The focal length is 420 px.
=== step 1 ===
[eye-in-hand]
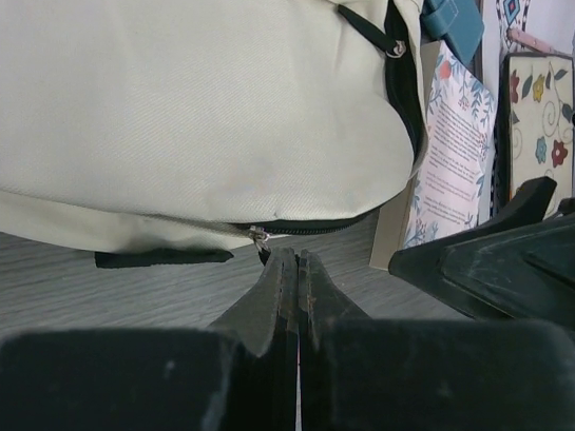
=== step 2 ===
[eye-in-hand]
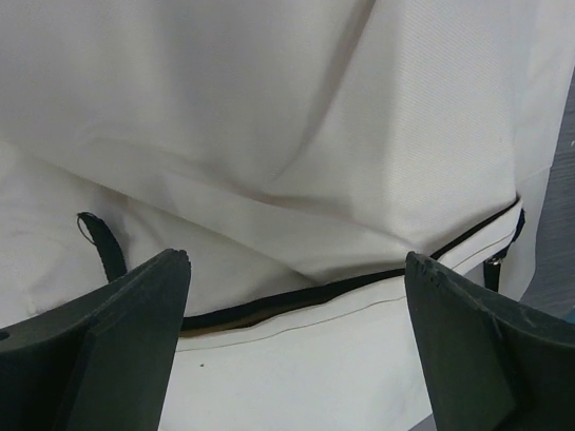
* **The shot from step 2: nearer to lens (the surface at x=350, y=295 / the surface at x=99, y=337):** The surface at x=99, y=337
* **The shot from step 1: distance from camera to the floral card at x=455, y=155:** 37.2 cm
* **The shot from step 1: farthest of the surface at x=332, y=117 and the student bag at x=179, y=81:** The surface at x=332, y=117
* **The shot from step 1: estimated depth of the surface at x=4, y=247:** 18.8 cm
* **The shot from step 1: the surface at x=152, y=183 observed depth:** 18.4 cm
